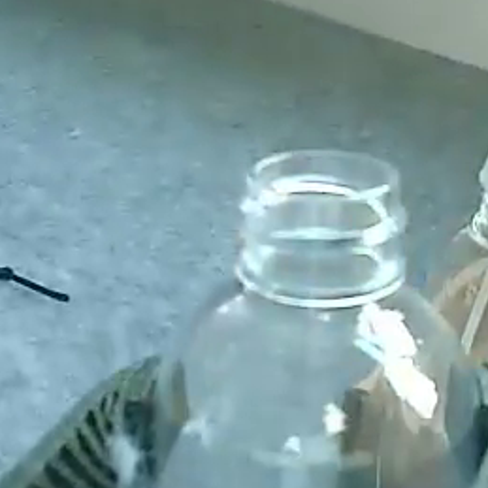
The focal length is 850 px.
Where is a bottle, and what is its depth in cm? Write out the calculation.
Pixel: (315, 402)
Edge pixels: (157, 408), (477, 408)
Apparent size = 477 - 157 = 320 px
Actual size ~ 4.2 cm
Distance from the camera = focal length * actual size / apparent size = 850 * 4.2 / 320 = 11.2 cm
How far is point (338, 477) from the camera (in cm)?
10.6
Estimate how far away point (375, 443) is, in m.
0.11
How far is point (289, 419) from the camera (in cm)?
10.5
